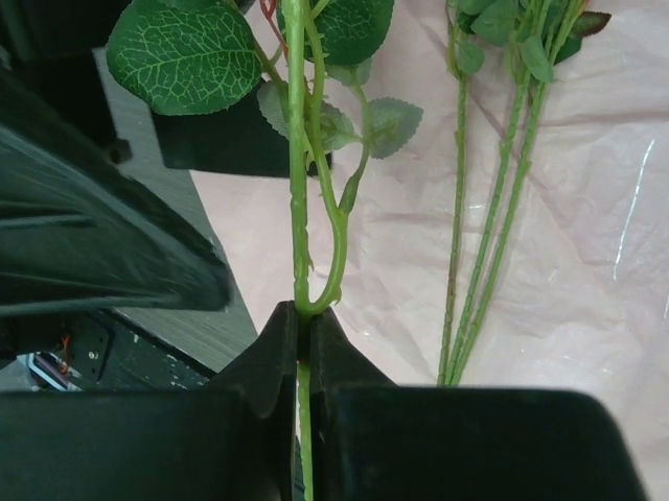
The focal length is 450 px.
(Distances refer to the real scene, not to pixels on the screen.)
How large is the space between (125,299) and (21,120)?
0.044 metres

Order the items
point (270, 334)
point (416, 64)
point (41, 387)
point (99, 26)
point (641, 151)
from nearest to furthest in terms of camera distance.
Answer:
point (270, 334), point (99, 26), point (641, 151), point (416, 64), point (41, 387)

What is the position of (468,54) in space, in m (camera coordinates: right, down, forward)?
(0.094, -0.139, 0.325)

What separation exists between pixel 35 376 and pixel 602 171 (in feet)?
2.211

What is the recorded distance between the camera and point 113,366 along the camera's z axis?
20.15 inches

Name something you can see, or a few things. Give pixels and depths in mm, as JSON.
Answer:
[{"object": "held flower", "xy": [297, 219], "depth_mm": 121}]

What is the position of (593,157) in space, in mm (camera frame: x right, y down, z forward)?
(177, -64, 318)

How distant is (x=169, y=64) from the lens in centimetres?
10.9

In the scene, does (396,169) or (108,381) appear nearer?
(396,169)

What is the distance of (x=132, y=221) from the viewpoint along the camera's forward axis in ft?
0.311

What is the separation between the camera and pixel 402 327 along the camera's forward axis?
0.373 metres

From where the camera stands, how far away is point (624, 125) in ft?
1.017

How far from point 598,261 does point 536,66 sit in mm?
137

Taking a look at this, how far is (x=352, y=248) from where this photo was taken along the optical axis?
15.42 inches

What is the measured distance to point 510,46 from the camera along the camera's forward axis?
30.8cm

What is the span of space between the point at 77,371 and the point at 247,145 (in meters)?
0.493

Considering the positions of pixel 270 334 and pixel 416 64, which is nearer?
pixel 270 334

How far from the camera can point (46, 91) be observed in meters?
0.146
